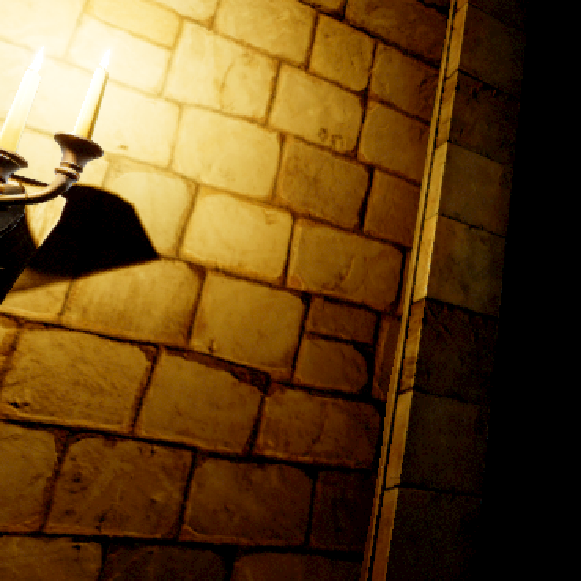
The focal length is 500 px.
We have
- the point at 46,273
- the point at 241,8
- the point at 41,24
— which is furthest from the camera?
the point at 241,8

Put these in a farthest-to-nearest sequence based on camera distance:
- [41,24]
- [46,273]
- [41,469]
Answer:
1. [41,24]
2. [46,273]
3. [41,469]

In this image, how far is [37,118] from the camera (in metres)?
1.79

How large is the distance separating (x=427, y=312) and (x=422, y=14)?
144 cm

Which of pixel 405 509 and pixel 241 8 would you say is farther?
pixel 241 8

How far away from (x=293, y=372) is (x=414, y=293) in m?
0.58

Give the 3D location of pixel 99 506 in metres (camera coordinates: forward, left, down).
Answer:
(1.61, 0.56, 0.66)

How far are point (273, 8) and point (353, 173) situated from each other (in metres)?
0.74

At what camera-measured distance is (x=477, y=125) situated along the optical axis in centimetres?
217

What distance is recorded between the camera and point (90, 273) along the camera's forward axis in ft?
5.71

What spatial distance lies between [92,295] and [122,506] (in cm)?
67

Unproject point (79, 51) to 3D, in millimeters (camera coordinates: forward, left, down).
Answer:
(1868, 697, -810)

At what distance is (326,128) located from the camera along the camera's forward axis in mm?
2070

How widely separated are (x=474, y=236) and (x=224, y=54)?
4.01 ft

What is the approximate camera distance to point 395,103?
85.9 inches

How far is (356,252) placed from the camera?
1999mm

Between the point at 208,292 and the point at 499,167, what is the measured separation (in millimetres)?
1376

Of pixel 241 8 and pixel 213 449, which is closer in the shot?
pixel 213 449

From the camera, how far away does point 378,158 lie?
211 cm

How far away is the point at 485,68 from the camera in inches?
88.2

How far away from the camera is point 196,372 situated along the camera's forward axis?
5.78ft

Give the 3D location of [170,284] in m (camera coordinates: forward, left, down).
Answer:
(1.80, 0.39, -0.02)

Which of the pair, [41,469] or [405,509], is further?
[405,509]
